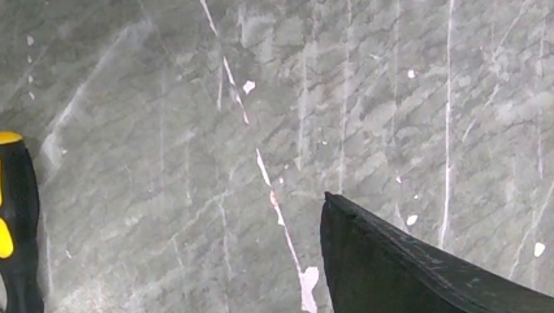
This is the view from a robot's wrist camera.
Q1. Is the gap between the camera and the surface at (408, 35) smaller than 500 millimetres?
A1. yes

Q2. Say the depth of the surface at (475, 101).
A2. 401 millimetres

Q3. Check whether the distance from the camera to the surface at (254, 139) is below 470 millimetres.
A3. yes

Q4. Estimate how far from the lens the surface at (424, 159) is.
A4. 390 millimetres

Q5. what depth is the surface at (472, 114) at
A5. 401 millimetres

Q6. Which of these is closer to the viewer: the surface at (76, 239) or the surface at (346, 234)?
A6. the surface at (346, 234)

